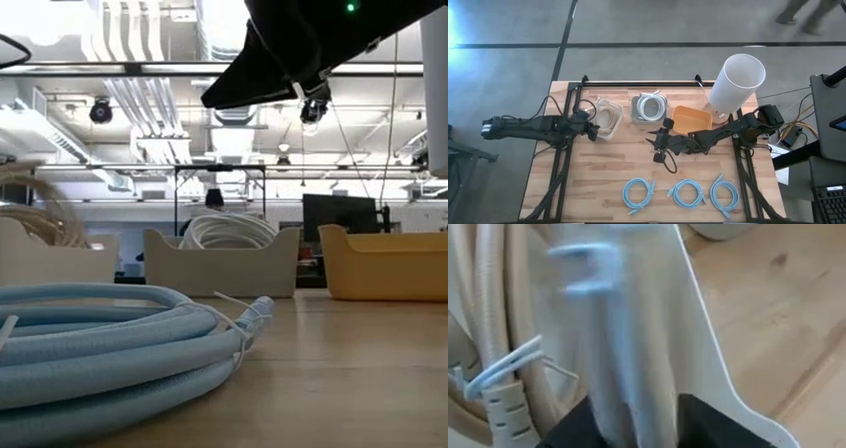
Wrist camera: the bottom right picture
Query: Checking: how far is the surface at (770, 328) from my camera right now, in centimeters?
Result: 25.2 cm
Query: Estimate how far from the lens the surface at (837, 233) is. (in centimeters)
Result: 30.4 cm
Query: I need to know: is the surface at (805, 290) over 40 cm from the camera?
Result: No
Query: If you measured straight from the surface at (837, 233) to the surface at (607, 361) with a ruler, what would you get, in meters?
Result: 0.274 m
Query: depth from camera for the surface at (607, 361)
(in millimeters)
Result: 83 mm
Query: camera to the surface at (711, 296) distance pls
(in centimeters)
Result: 24.5 cm
